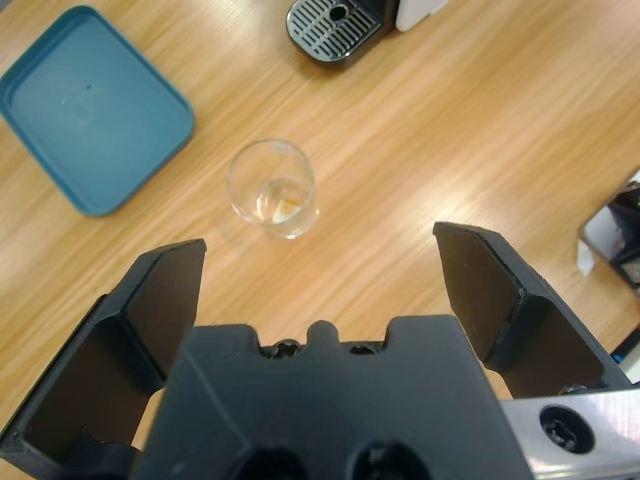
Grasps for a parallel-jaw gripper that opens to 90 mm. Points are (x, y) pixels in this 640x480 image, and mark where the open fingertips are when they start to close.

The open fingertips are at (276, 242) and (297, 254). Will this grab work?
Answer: No

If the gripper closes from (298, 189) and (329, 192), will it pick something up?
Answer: Yes

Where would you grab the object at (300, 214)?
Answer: [[294, 206], [315, 226]]

